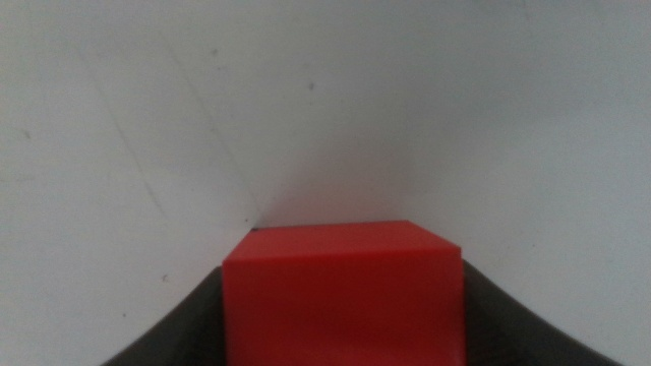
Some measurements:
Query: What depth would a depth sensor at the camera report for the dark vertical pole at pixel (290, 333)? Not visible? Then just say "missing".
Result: missing
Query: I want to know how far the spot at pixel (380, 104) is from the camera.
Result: 144 mm
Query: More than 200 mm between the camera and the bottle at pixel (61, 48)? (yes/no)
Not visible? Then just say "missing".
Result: missing
